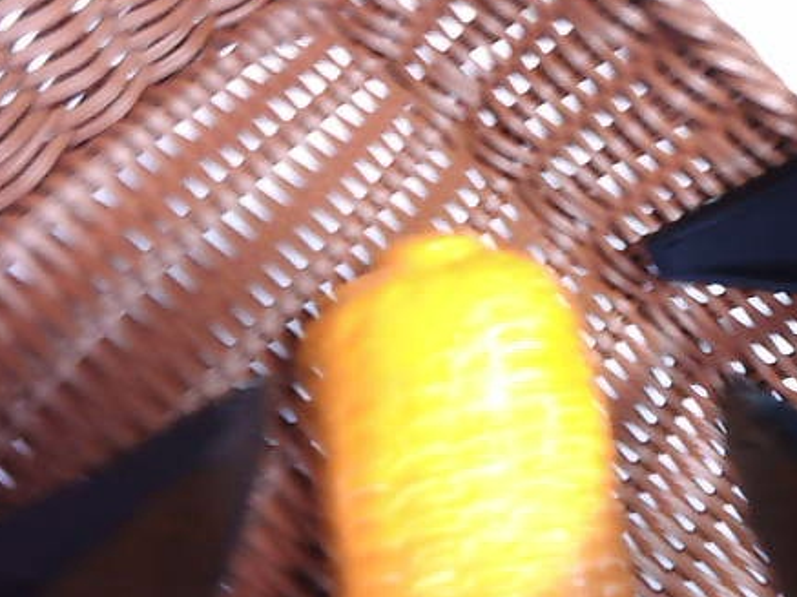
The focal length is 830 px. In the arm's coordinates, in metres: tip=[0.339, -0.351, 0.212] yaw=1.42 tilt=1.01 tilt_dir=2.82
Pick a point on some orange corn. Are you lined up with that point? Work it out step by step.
Orange corn: at (467, 492)
Going straight down, the gripper lands at: (449, 480)
Offset right in the picture ≈ 0.004 m
Offset up in the picture ≈ -0.001 m
Picture right, in the arm's axes = (cos(yaw), sin(yaw)) = (cos(1.42), sin(1.42)) = (0.150, 0.989)
Picture up, in the arm's axes = (-sin(yaw), cos(yaw)) = (-0.989, 0.150)
Move = offset right × picture right + offset up × picture up = 0.004 × (0.150, 0.989) + (-0.001) × (-0.989, 0.150) = (0.002, 0.004) m
New position = tip + move = (0.339, -0.351) + (0.002, 0.004) = (0.341, -0.347) m
Length of the move = √(0.002² + 0.004²) = 0.004 m
Lined up (within 0.02 m)? 0.004 < 0.02, so yes
